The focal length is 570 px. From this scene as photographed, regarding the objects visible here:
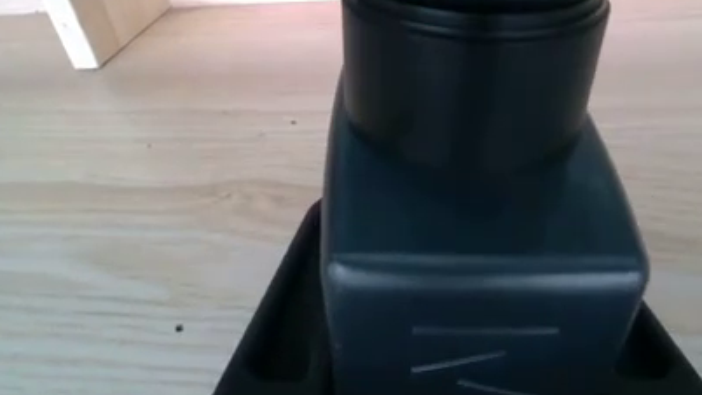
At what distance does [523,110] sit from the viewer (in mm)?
65

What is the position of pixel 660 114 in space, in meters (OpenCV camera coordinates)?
(0.137, -0.037, 0.242)

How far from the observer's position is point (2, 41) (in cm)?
43.2

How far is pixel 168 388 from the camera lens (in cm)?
17.1

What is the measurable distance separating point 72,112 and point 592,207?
0.320 metres

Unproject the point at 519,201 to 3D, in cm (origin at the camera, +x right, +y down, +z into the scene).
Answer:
(2.0, 0.1, 6.5)

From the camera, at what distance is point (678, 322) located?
6.22 inches

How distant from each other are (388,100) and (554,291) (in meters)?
0.029

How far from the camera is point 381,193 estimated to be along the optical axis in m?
0.067

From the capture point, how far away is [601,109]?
0.252 m

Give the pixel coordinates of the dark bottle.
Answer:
[479,296]

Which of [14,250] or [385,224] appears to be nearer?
[385,224]

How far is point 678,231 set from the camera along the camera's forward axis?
187mm

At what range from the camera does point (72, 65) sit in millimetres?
379

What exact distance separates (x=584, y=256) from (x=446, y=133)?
2.1 centimetres

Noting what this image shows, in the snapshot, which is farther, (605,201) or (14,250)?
(14,250)

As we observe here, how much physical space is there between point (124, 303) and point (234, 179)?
7.1cm

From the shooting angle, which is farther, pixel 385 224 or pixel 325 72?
pixel 325 72
